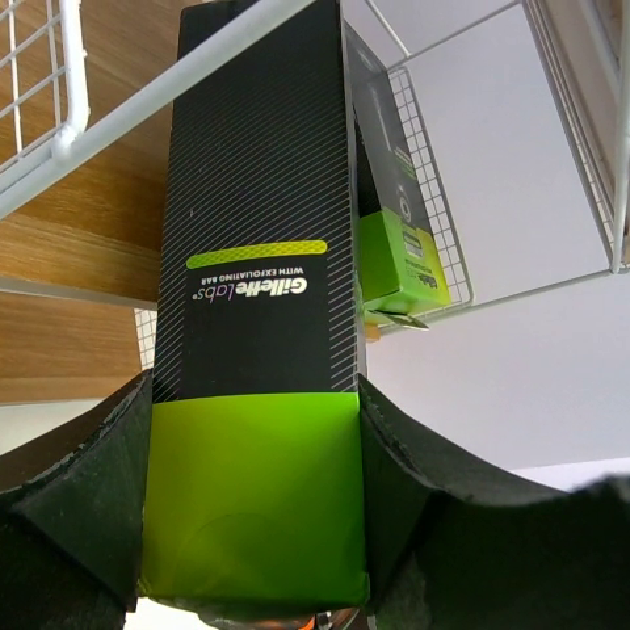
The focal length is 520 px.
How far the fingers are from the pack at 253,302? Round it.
From the fingertips, the distance to the pack at 253,302 comes to 1 in.
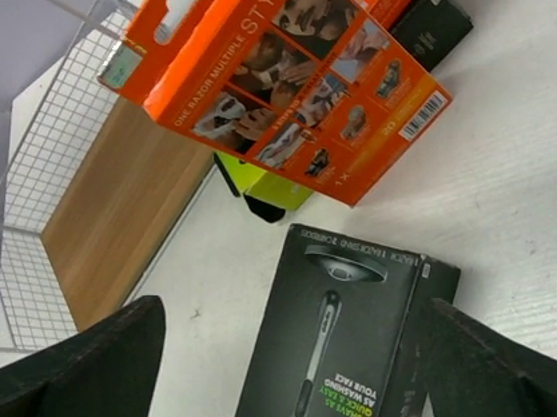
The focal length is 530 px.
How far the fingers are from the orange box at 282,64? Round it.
From the fingertips, the distance to the orange box at 282,64 comes to 6 in.
